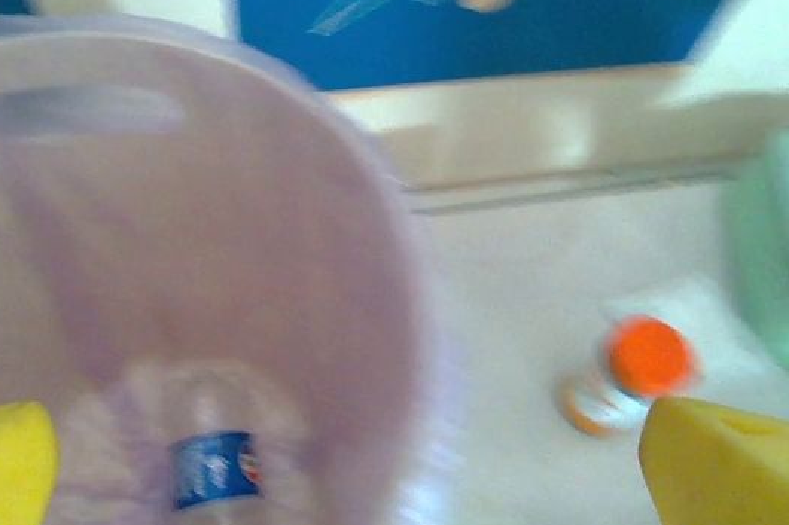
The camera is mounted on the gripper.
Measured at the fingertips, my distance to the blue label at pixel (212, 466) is 0.363 metres.
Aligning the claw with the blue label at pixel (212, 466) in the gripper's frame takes 0.092 metres to the left and 0.269 metres down.
